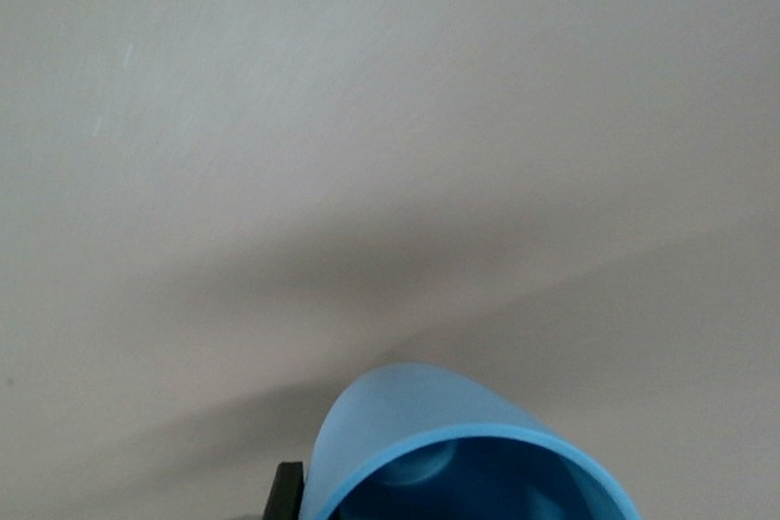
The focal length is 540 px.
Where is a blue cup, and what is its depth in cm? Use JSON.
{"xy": [513, 501], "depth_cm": 18.1}
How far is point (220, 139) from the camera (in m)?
0.212
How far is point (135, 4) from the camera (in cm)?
19.6
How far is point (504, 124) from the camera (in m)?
0.215
